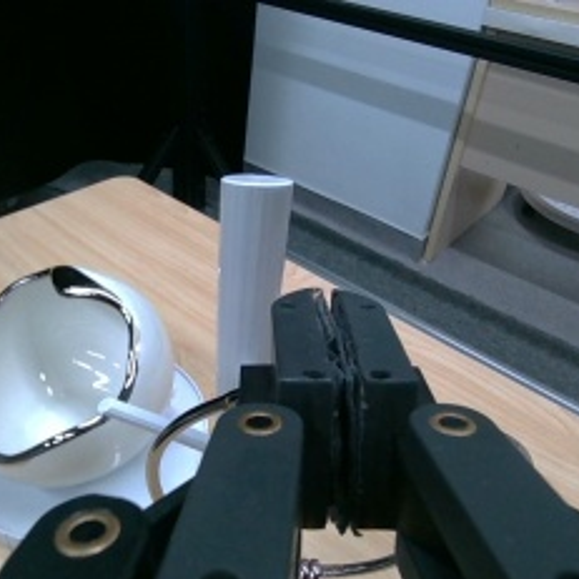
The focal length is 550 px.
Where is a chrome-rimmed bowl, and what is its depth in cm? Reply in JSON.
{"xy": [63, 347], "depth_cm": 38.1}
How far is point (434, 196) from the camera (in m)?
1.57
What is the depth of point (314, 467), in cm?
8.2
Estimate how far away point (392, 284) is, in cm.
159.9
